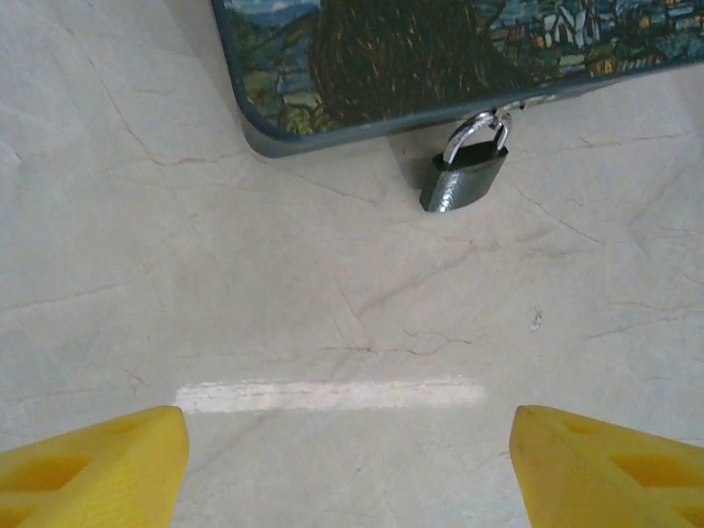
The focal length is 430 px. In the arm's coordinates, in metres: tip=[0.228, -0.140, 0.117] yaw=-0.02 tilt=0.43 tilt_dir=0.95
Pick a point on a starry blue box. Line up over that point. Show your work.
Starry blue box: pixel (384, 66)
Spot straight below the gripper: (289, 322)
Offset right in the picture ≈ 0.016 m
Offset up in the picture ≈ 0.084 m
Picture right, in the arm's axes = (cos(yaw), sin(yaw)) = (cos(-0.02), sin(-0.02)) = (1.000, -0.020)
Picture up, in the arm's axes = (-sin(yaw), cos(yaw)) = (0.020, 1.000)
Move = offset right × picture right + offset up × picture up = 0.016 × (1.000, -0.020) + 0.084 × (0.020, 1.000) = (0.018, 0.084) m
New position = tip + move = (0.228, -0.140) + (0.018, 0.084) = (0.246, -0.056) m
Distance to move = √(0.018² + 0.084²) = 0.086 m
Lined up before the move (within 0.02 m)? 0.086 ≥ 0.02, so no
